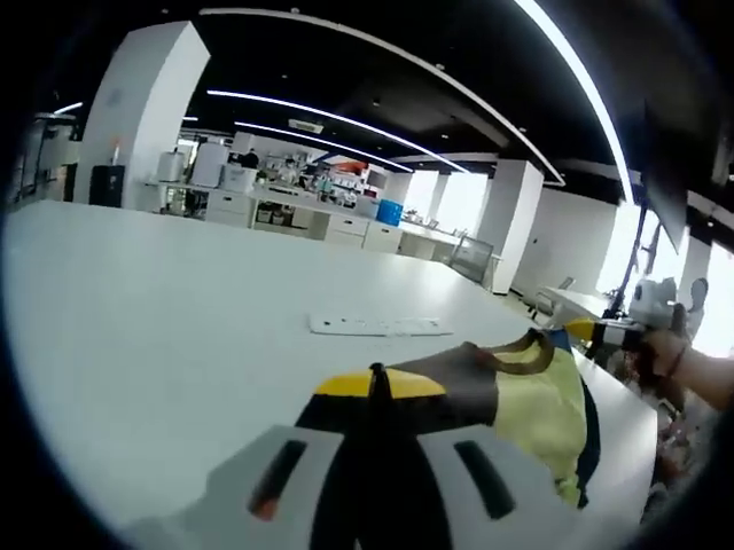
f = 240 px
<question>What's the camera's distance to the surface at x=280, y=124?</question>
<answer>524.3 cm</answer>
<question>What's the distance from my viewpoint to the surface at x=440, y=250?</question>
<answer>335.5 cm</answer>
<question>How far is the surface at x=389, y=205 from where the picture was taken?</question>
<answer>268.4 cm</answer>
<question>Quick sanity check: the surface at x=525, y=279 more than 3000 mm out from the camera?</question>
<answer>yep</answer>
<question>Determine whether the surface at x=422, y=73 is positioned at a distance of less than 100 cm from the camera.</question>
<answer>nope</answer>
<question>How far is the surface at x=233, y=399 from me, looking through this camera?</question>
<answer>18.7 cm</answer>
